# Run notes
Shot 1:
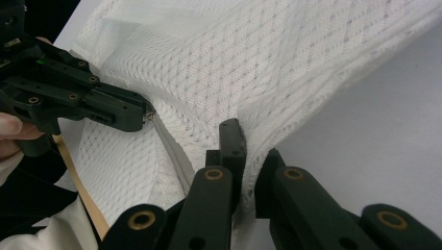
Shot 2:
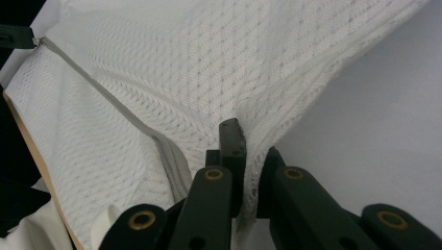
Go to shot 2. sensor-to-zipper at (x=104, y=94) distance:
210 mm
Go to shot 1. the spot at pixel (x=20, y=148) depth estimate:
208 mm
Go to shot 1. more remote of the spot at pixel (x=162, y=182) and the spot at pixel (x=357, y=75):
The spot at pixel (x=162, y=182)
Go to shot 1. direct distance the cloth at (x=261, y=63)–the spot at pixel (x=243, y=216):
101 mm
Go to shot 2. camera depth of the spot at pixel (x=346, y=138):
115 mm
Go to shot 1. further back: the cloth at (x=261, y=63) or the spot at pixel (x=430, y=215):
The cloth at (x=261, y=63)
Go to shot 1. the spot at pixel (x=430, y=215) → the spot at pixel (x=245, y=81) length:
113 mm
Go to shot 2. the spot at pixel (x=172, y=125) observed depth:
159 mm
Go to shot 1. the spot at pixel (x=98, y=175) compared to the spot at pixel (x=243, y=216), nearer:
The spot at pixel (x=243, y=216)
